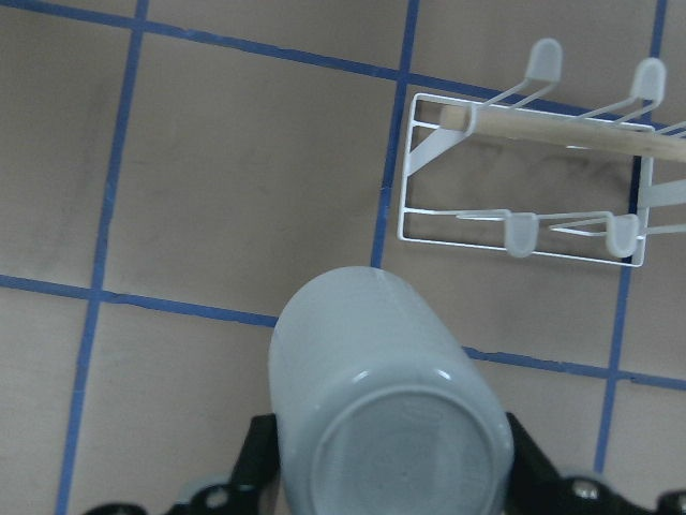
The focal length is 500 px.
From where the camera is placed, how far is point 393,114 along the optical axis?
1.460 feet

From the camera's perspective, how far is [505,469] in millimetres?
130

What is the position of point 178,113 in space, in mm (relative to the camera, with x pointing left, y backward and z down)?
(145, -432, -125)

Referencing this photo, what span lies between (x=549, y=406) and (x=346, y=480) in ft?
1.277

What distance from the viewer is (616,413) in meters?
0.466

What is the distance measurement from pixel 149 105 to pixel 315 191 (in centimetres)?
16.1

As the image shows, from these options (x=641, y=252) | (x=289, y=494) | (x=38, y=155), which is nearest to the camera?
(x=289, y=494)

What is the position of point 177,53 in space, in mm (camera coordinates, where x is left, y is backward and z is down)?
(145, -431, -177)

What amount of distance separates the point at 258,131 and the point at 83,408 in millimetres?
285

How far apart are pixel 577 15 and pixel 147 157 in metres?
0.408

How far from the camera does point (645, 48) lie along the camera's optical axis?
0.461 meters

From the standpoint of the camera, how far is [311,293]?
192 mm

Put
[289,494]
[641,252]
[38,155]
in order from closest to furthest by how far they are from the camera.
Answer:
1. [289,494]
2. [38,155]
3. [641,252]

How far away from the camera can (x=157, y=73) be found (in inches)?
16.94

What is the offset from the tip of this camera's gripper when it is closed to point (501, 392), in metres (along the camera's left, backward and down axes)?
(-0.131, -0.297, 0.066)

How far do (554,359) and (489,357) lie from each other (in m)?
0.062

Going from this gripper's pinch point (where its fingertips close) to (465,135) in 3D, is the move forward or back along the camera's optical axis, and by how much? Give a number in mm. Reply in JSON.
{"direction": "forward", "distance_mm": 121}

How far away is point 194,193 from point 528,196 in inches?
11.77

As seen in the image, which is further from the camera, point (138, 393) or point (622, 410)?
point (622, 410)

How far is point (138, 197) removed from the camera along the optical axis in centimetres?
43.2

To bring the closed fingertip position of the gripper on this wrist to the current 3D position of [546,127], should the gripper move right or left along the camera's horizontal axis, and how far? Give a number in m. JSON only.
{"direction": "right", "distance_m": 0.100}

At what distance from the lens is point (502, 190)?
45.2 cm

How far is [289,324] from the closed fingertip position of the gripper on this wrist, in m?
0.051

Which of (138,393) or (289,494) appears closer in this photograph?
(289,494)

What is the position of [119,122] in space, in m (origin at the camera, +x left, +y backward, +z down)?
(0.194, -0.429, -0.116)

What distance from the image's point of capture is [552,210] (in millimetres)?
455
